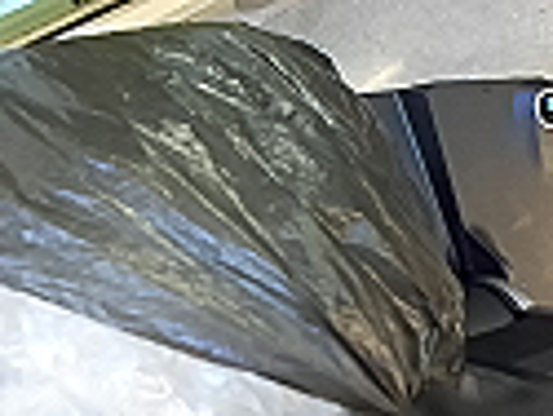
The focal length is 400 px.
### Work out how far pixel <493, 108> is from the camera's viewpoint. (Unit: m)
0.529 meters

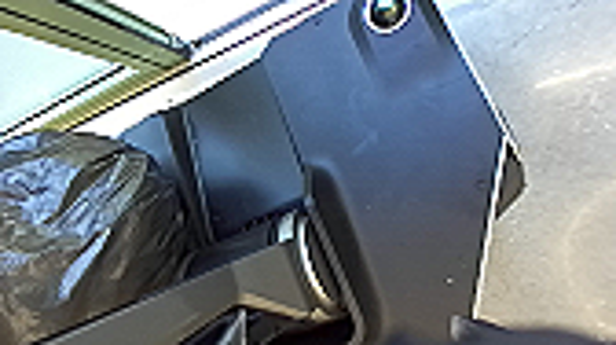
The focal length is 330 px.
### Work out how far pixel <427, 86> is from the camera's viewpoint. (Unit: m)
0.385 meters

